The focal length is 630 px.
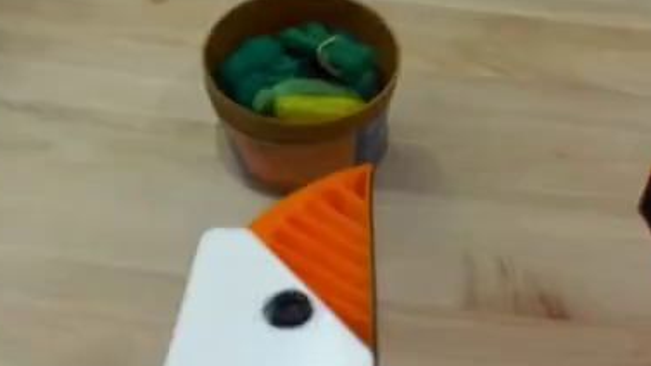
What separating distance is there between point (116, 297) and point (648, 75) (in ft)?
1.572

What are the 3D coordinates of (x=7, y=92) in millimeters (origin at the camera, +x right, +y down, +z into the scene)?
(-272, -78, 552)

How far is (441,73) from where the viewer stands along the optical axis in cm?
54.7

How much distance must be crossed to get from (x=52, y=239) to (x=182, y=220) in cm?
9.6

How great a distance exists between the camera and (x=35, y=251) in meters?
0.478

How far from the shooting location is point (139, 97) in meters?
0.549

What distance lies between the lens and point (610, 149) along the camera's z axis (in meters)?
0.505

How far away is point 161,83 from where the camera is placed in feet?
1.801

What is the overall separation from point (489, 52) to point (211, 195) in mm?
271

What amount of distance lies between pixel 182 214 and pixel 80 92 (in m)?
0.157

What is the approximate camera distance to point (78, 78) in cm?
55.1

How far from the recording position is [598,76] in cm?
54.4

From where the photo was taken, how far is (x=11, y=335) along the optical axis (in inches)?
17.78

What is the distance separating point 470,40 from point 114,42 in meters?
0.313

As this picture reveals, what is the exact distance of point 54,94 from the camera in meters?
0.551

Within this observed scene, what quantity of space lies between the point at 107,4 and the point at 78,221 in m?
0.203

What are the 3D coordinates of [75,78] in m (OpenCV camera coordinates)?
(-0.215, -0.090, 0.551)

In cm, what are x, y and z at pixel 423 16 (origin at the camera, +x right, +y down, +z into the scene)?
(8.8, -14.9, 55.3)
